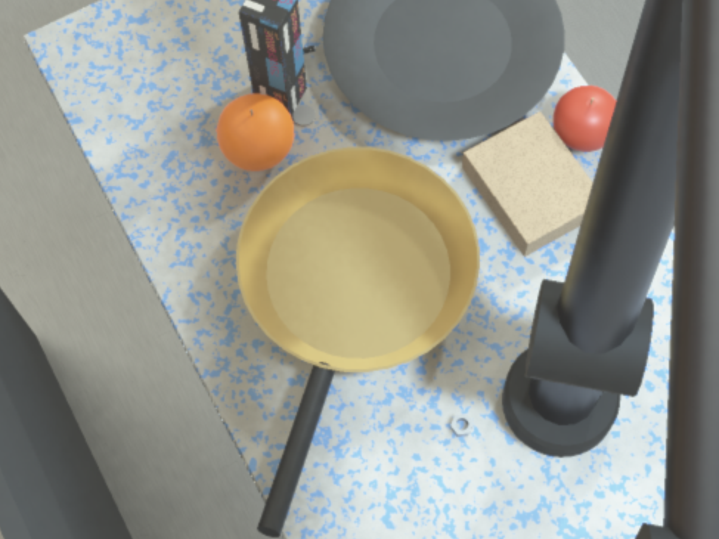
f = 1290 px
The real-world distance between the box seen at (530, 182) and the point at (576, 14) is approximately 1.12 m.
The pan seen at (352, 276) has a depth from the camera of 1.30 m.
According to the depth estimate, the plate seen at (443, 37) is 1.40 m from the camera.
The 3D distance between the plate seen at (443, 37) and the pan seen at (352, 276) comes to 0.30 m.
